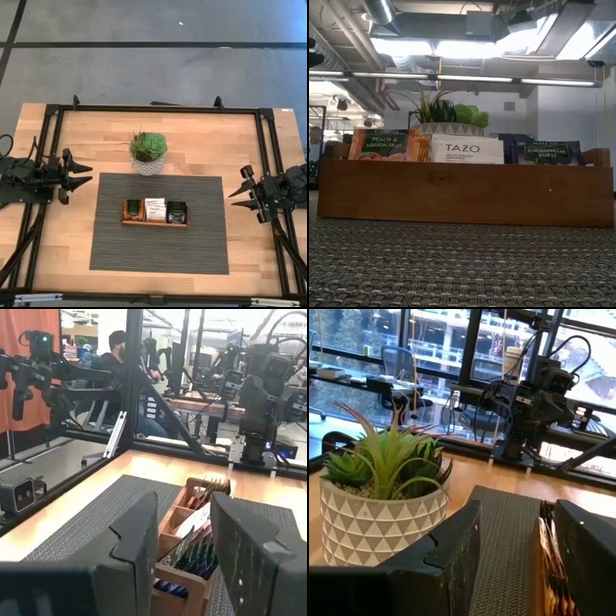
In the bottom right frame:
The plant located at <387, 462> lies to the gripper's left.
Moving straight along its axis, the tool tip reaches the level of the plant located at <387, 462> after 0.175 m.
